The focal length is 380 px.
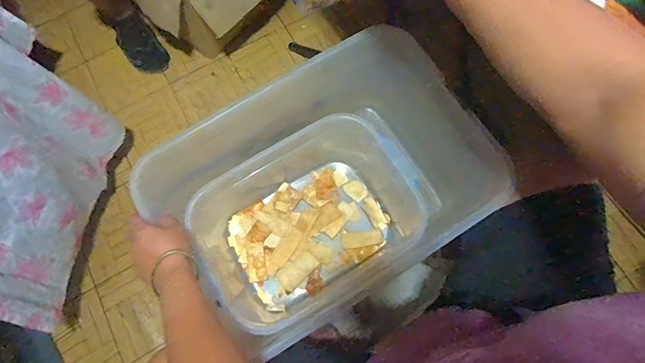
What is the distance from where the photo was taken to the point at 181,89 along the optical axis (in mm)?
1176

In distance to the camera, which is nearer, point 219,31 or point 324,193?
point 324,193

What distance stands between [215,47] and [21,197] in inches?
27.29

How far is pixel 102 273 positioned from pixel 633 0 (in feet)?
3.93

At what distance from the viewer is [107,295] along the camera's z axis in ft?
3.37

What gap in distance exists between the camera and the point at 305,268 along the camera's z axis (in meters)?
0.73

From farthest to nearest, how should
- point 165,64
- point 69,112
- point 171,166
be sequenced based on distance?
point 165,64 > point 69,112 > point 171,166

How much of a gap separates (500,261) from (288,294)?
1.272 feet

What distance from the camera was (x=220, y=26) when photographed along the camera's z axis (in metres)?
0.99

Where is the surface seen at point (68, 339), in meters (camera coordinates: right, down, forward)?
(-0.662, 0.409, 0.987)

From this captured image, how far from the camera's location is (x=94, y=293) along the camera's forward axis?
40.20 inches

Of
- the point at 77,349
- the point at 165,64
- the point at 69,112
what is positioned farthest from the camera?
the point at 165,64

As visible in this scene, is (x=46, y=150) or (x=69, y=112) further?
(x=69, y=112)

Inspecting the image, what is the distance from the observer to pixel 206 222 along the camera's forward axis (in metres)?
0.71

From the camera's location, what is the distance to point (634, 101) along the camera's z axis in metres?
0.30

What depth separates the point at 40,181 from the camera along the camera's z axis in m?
0.76

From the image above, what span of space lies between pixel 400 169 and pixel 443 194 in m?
0.21

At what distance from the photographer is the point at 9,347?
2.300ft

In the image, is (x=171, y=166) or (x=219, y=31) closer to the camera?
(x=171, y=166)

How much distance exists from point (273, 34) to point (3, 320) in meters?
0.99

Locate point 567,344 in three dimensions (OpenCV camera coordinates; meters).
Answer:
(0.169, 0.112, 0.279)

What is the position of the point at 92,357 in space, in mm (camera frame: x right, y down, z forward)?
(-594, 451, 982)

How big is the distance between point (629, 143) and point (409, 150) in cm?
50.9
